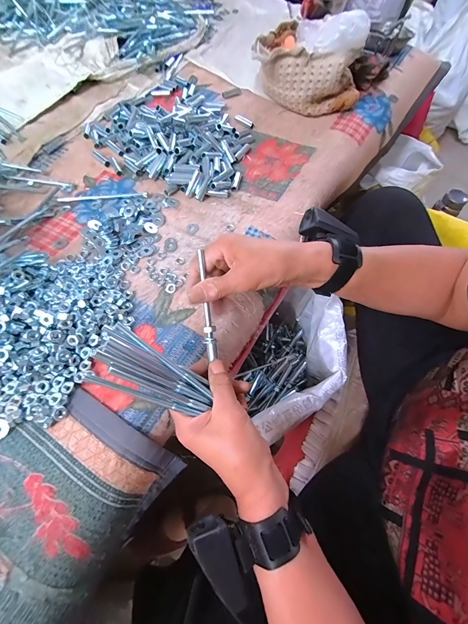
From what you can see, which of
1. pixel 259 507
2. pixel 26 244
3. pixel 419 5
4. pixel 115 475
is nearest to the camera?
pixel 259 507

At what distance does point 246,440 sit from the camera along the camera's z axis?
251 mm

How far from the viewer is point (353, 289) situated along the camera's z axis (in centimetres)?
32.0

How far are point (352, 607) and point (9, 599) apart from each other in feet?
0.95

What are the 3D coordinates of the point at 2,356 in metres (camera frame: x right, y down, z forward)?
(-0.254, 0.049, 0.313)

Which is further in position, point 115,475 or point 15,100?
point 15,100

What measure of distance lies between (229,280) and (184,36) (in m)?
0.79

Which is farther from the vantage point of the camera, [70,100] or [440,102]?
[440,102]

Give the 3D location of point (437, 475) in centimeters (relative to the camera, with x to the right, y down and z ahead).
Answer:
(18.9, 15.1, 26.3)

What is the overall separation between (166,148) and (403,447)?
0.56 m

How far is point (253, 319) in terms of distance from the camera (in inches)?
15.59

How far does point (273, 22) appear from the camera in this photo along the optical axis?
0.80 metres

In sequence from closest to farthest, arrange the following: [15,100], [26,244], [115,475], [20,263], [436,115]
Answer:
[115,475], [20,263], [26,244], [15,100], [436,115]

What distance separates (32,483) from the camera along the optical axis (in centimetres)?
27.3

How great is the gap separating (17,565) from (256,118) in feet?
2.42

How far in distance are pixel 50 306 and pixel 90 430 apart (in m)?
0.16

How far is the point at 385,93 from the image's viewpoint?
630mm

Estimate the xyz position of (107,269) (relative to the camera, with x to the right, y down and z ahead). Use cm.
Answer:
(-17.8, -5.9, 40.1)

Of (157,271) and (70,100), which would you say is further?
(70,100)

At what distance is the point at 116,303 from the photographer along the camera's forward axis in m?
0.37

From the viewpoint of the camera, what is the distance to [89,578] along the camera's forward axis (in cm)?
27.6

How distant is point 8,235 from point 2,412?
0.25 meters

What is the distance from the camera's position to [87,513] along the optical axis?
265mm
